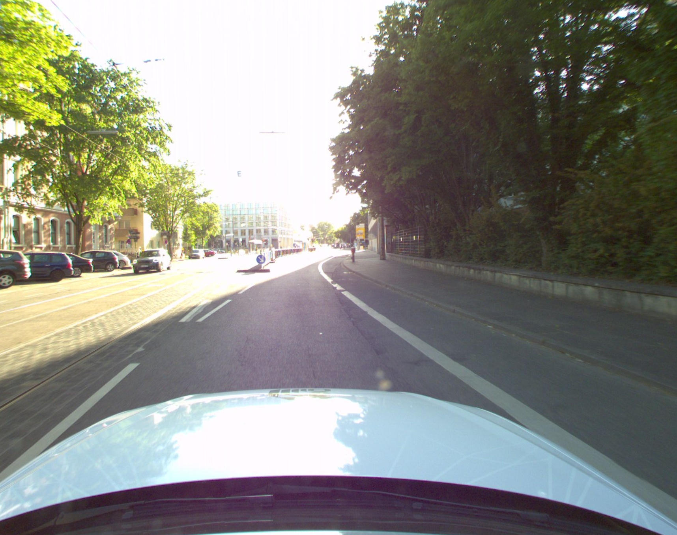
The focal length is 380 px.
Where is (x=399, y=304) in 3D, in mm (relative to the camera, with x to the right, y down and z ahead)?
(1496, 933, 10306)

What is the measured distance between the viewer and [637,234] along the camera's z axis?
9.96 meters

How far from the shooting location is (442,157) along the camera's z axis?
17.0 meters

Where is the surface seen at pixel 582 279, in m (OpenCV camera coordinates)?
(5.40, 0.22, 9.36)

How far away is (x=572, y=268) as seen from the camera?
35.4 feet

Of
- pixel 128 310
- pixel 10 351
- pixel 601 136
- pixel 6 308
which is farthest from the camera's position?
pixel 601 136

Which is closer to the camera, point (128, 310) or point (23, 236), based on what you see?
point (128, 310)

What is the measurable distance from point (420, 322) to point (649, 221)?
4.75 meters

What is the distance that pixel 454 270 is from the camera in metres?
17.2

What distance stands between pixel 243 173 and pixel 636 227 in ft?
56.5

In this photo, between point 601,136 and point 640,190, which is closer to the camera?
point 640,190

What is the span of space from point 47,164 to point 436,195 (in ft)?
75.4

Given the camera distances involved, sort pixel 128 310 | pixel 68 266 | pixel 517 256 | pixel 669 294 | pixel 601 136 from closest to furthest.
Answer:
1. pixel 669 294
2. pixel 128 310
3. pixel 601 136
4. pixel 517 256
5. pixel 68 266

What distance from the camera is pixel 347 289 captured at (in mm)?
14048

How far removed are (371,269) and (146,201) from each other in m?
35.9

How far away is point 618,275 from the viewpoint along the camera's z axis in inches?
366

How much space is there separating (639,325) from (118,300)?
12220 millimetres

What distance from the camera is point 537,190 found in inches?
464

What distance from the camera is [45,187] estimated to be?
2206 centimetres

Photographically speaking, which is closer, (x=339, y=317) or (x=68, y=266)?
(x=339, y=317)

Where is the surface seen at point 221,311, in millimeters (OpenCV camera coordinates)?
(-2832, 1008, 8886)

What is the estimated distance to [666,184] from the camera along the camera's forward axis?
6444 millimetres

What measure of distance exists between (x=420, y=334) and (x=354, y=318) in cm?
185
